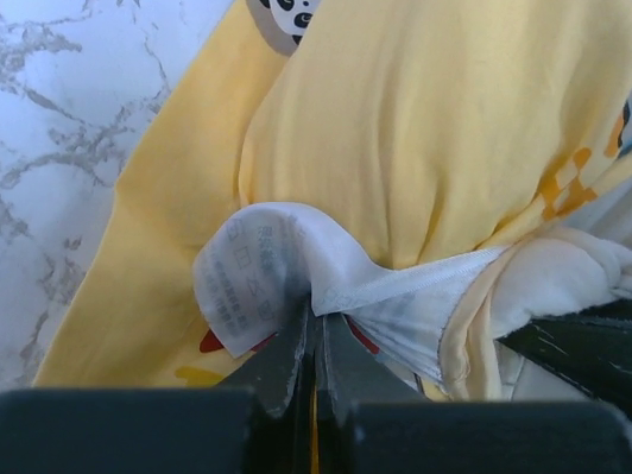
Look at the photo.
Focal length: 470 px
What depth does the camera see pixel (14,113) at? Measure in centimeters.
12 centimeters.

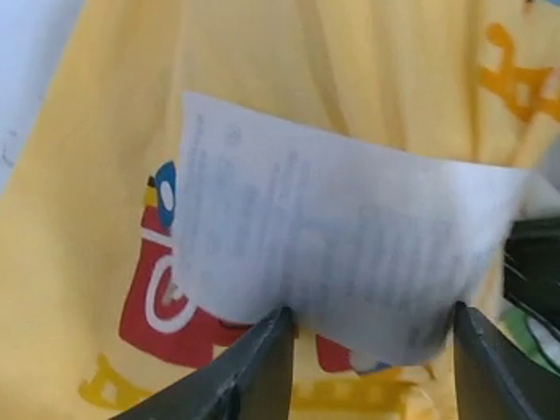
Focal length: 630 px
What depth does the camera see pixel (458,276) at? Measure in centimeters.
14 centimeters.

